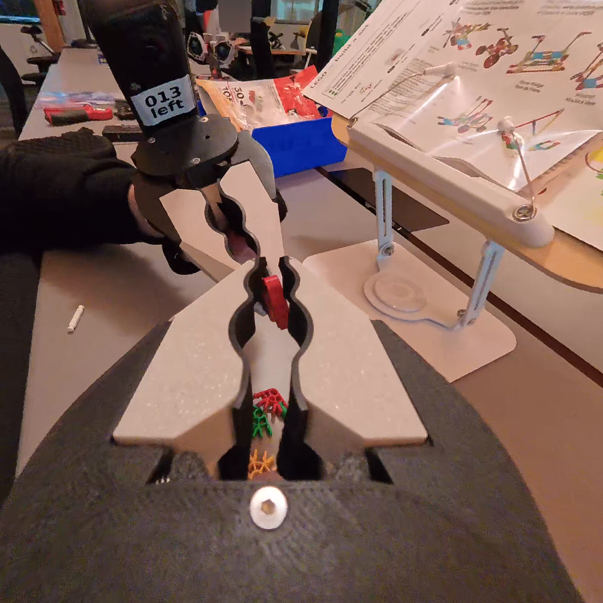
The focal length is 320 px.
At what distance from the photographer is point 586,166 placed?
21.1cm

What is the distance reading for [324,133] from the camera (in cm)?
62.6

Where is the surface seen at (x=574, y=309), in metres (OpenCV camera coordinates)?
(0.335, 0.008, 0.430)

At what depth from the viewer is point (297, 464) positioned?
0.247 m

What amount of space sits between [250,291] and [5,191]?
376 millimetres

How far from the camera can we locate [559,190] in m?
0.214

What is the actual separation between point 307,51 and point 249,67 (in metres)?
0.623

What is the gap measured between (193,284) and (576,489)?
1.295ft

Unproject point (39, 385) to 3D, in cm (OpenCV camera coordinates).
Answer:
(-23.4, 7.3, 26.1)

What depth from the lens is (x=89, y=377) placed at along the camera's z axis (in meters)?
0.273

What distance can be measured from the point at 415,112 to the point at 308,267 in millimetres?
207

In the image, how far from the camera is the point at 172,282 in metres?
0.375

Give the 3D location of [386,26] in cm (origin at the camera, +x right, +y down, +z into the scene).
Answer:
(9.6, -32.3, 36.9)

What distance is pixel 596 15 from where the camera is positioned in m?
0.225

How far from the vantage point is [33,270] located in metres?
0.344

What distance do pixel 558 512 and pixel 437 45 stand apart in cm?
40.3

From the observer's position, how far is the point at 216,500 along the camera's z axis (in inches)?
1.98

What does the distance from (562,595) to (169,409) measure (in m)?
0.070
